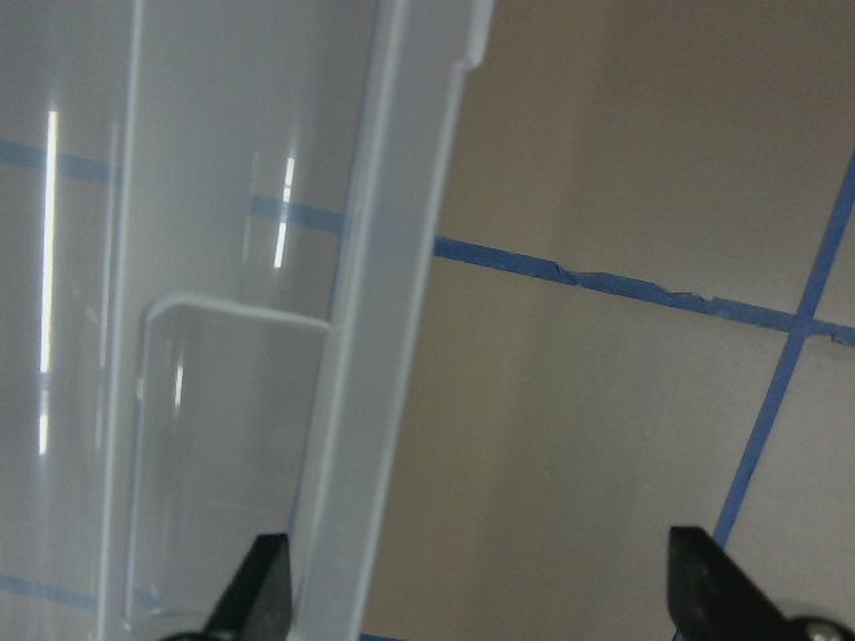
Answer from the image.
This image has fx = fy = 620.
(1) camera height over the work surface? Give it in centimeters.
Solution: 30.5 centimetres
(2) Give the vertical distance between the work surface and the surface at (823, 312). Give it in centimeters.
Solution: 0.0 centimetres
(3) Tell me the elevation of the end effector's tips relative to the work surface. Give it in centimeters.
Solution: 16.6 centimetres
